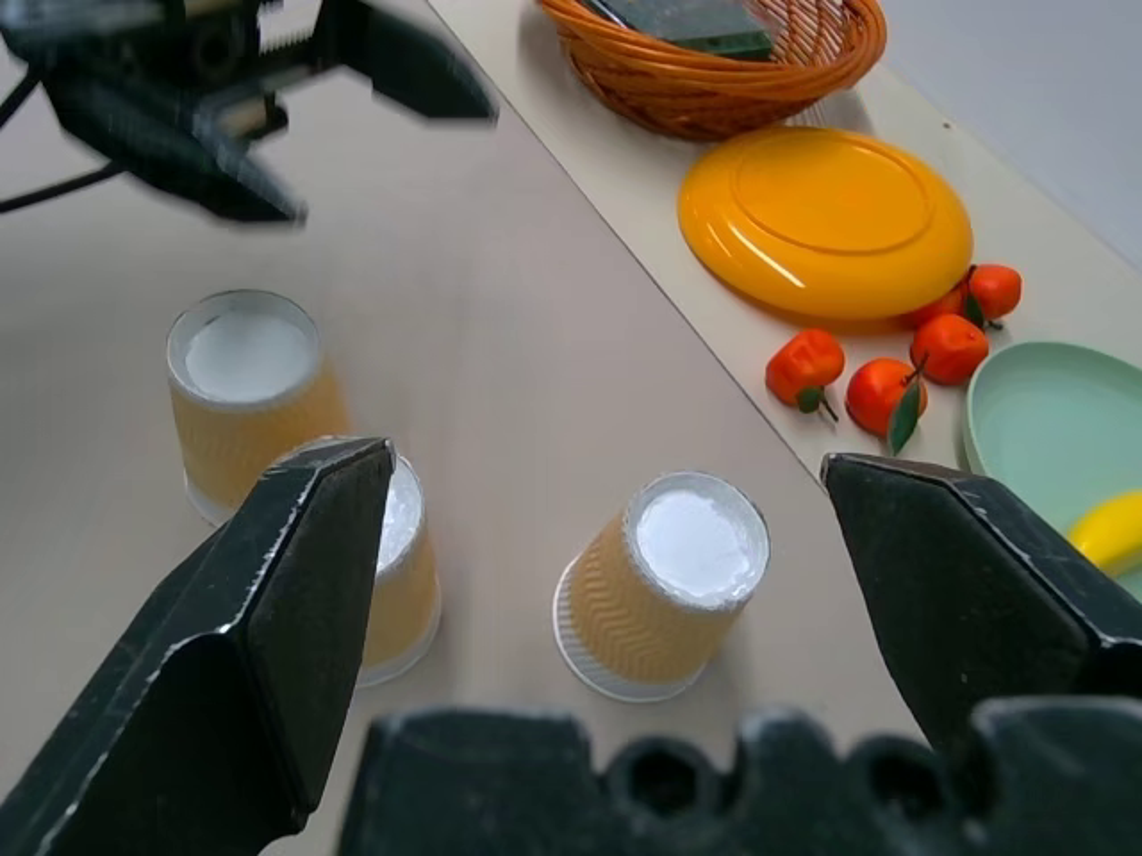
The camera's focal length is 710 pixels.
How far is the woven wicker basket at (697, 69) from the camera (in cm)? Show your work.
Physical size ≈ 21.9 cm
Opposite edges: (573, 69), (869, 69)
Size in the image = 869 − 573 = 296 px
Distance from the camera = focal length × physical size ÷ size in the image = 710 × 21.9 ÷ 296 = 52.5 cm
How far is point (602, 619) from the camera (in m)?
0.26
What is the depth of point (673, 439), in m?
0.37
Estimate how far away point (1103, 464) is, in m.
0.41
